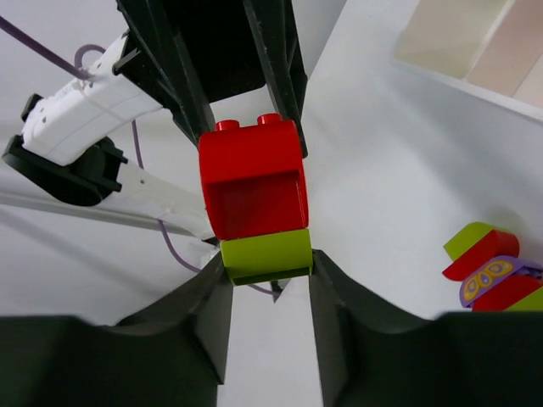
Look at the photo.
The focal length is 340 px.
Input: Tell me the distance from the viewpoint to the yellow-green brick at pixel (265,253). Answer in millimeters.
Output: 121 millimeters
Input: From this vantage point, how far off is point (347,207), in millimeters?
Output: 521 millimeters
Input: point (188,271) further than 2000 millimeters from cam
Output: no
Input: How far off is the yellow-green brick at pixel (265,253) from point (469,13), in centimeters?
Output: 36.8 centimeters
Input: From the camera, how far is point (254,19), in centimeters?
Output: 14.2 centimeters
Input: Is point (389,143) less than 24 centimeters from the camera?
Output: no
